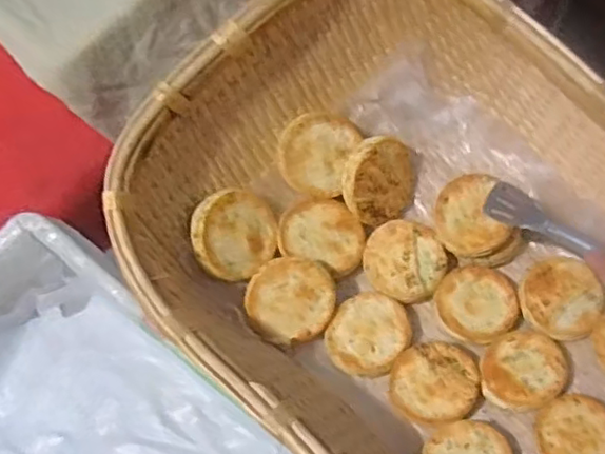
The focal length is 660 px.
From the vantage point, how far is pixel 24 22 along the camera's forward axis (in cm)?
102.3

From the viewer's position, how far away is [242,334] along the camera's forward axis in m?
0.726

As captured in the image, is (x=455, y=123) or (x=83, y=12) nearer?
(x=455, y=123)

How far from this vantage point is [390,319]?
2.487ft

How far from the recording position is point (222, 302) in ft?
2.477

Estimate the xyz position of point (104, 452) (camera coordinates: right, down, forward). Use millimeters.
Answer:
(-219, 263, 801)

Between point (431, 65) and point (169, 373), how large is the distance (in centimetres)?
48.6

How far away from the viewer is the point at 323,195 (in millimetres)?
809

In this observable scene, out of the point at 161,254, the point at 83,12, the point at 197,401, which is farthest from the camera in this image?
the point at 83,12

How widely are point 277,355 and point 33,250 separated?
299 millimetres

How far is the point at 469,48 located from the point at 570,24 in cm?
144.8

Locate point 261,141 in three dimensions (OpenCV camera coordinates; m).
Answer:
(-0.037, -0.092, 0.810)

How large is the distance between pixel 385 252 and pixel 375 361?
13.2 centimetres

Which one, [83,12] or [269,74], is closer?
[269,74]

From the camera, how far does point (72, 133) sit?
120.8 centimetres

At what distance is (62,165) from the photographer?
1197 millimetres

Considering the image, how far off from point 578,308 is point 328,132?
358 millimetres

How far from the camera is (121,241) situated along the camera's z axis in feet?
2.200

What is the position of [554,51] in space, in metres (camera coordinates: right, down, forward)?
(0.267, -0.186, 0.689)

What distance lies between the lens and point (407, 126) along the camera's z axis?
32.80 inches

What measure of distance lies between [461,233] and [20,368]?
54.1 cm

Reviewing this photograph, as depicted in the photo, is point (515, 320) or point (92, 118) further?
point (92, 118)

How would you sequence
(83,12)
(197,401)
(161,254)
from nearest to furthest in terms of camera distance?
(161,254) < (197,401) < (83,12)
